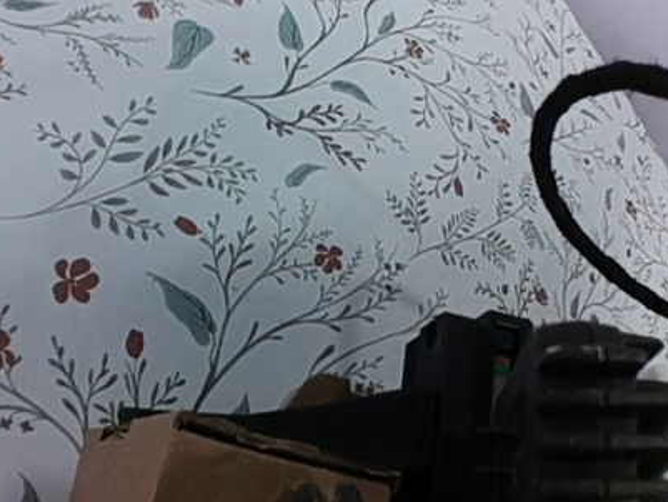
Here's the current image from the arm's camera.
What's farther from the viewpoint: pixel <95, 205> or pixel <57, 399>?
pixel <95, 205>
Quick one: depth of pixel <100, 349>, in m?
0.174
Estimate how far from the lens pixel <174, 192> is. Give it in m.
0.209
Compute the norm of the vector from pixel <174, 192> to pixel <30, 359>. Give it in m.
0.083
Pixel <30, 359> or pixel <285, 130>: which one is farther away from the camera?
pixel <285, 130>
Pixel <508, 306>: more than 0.7 m from the lens or not? True or false?
False
how far apart pixel <57, 399> and pixel <285, 130>
Give it in m.
0.150
